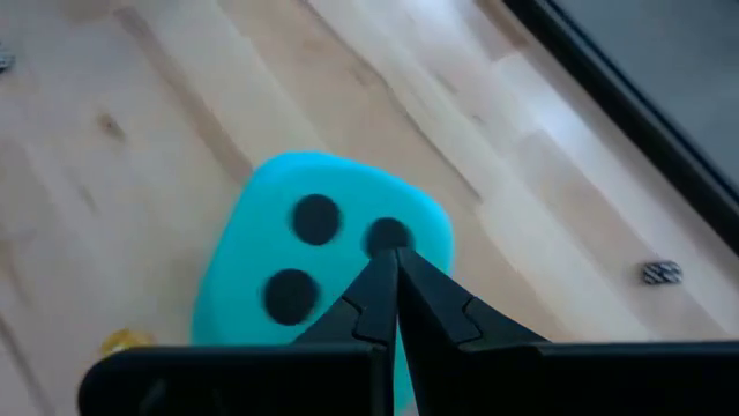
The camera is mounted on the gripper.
Operator check: the die near column 325, row 212 left or right of TCP? Answer: left
Tell me how much farther the gripper must advance to line up with the die near column 325, row 212. (Unit: centimetres) Answer: about 2 centimetres
For the die near column 325, row 212, give the up-or-down offset from the gripper's boresight in the wrist image. (Unit: centimetres) Answer: up: 1 centimetre
